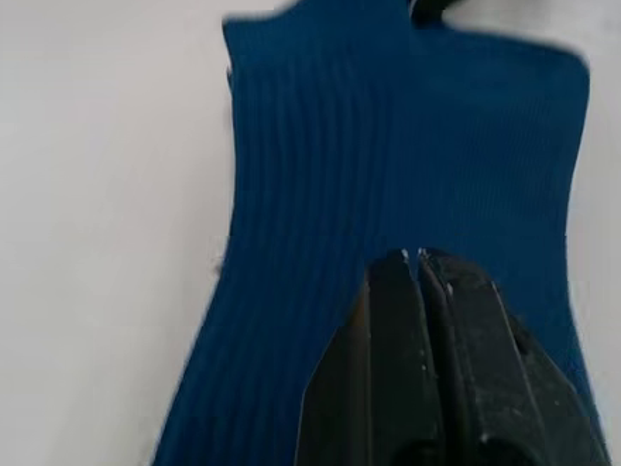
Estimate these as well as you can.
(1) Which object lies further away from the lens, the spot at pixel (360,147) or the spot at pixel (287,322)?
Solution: spot at pixel (360,147)
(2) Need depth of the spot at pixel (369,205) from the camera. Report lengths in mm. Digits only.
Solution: 128
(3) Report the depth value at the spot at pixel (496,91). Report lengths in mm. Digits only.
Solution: 148
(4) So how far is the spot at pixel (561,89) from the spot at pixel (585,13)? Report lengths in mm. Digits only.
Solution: 68
